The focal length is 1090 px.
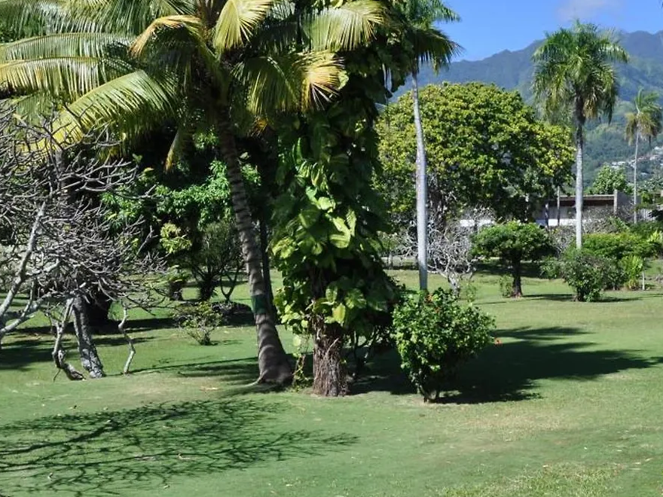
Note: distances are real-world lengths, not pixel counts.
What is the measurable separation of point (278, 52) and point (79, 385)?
21.4ft

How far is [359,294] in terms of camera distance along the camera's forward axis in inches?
630

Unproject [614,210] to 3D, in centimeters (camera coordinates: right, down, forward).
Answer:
(1856, -250, 7029)

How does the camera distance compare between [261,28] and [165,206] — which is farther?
[165,206]

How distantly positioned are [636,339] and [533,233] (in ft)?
50.3

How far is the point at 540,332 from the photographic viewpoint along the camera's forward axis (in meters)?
24.8

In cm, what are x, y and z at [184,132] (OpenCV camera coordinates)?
(-257, -205, 1962)

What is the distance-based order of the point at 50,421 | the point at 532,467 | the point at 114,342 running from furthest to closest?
the point at 114,342 → the point at 50,421 → the point at 532,467

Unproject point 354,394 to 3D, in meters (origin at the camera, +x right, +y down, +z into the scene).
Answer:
(0.36, 2.23, 16.77)

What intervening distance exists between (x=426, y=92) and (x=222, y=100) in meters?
36.3

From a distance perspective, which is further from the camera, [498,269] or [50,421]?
[498,269]

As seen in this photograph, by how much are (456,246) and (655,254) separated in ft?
45.2

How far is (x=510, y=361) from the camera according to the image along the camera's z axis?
19.6 m

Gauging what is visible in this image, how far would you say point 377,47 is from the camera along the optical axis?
52.0 ft

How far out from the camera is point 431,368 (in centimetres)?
1536

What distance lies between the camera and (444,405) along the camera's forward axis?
15366mm

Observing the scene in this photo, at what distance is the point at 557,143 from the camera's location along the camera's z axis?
53.9 meters

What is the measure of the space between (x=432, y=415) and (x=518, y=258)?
23.8 meters

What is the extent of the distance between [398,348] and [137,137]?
6.98m

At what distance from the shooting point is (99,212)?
47.5ft

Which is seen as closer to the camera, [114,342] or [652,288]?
[114,342]

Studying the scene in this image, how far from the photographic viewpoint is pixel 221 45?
1575cm

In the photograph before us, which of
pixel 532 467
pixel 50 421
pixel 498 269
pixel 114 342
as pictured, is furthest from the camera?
pixel 498 269
